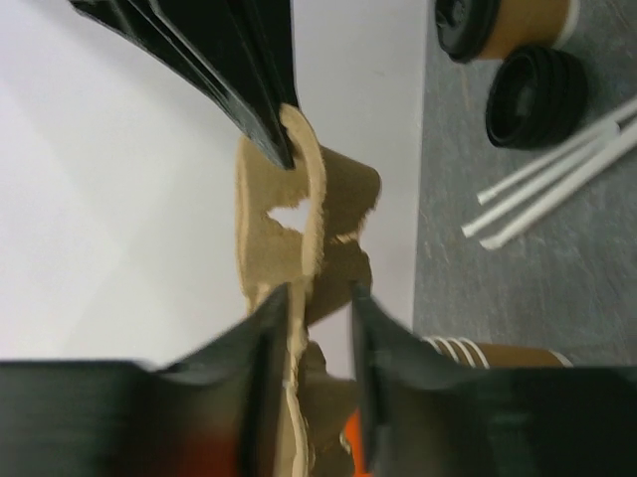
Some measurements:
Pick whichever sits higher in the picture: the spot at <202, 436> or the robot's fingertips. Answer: The robot's fingertips are higher in the picture.
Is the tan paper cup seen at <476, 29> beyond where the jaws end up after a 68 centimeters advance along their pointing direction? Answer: no
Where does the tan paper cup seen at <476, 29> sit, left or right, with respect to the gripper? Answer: Going by the photo, right.
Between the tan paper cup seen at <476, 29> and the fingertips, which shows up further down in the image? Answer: The fingertips are further down in the image.
